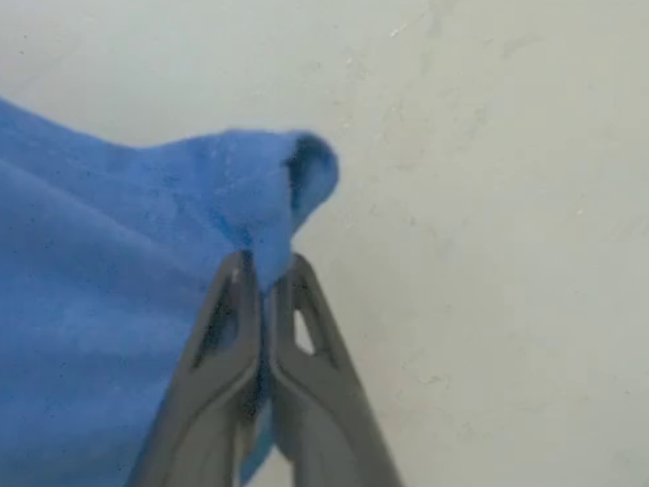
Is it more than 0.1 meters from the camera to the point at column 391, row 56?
yep
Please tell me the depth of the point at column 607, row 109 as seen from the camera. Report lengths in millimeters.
253 millimeters
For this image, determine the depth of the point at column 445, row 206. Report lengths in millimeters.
269 millimeters
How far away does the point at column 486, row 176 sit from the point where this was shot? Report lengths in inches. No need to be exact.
10 inches
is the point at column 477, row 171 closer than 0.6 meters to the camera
yep
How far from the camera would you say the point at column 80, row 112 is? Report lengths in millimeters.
222 millimeters
